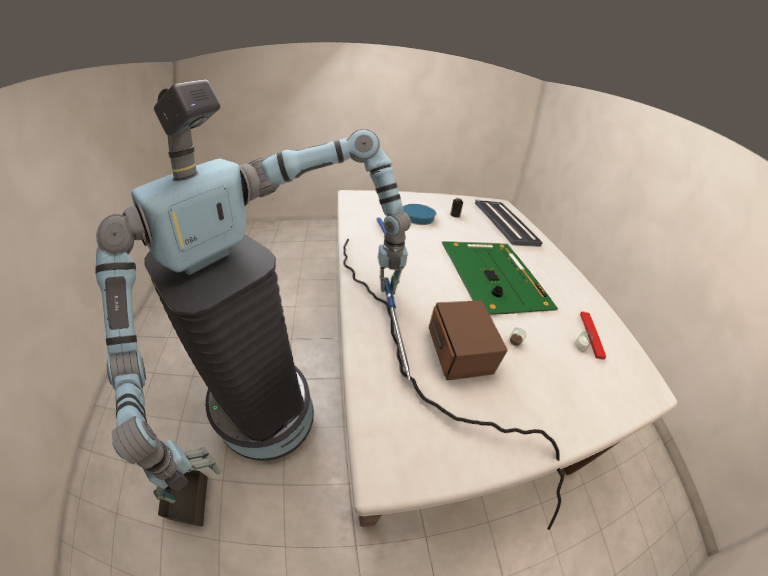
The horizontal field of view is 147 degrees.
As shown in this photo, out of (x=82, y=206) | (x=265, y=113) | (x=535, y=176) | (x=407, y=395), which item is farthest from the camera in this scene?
(x=535, y=176)

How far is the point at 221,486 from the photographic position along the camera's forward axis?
1.026 m

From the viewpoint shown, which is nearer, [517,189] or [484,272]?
[484,272]

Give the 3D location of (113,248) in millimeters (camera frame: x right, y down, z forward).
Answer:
(-562, -82, 439)

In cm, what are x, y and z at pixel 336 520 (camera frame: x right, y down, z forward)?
(-20.3, 99.5, 100.2)

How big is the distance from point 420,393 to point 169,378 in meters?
1.568

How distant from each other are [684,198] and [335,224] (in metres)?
3.029

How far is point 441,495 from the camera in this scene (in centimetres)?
52.9

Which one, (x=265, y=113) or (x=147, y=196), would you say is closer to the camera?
(x=147, y=196)

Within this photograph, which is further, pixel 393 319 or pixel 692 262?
pixel 692 262

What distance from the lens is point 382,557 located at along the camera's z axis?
88.3 centimetres

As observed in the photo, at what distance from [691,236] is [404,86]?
2570 mm

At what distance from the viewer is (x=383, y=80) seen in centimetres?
224.3

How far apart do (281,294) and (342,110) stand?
1727 mm

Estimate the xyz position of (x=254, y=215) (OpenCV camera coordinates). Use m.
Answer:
(-1.371, -0.768, 2.907)

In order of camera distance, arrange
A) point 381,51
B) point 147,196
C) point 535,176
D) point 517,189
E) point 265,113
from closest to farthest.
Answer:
point 147,196 < point 381,51 < point 265,113 < point 535,176 < point 517,189

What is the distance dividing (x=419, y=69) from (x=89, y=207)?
110.60 inches

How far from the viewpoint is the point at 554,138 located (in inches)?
93.00

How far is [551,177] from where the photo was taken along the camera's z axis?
2.513 metres

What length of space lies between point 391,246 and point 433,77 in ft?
7.684

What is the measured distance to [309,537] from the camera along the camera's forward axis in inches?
36.34

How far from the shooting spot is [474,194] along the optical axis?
310.5cm

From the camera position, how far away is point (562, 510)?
101.1cm
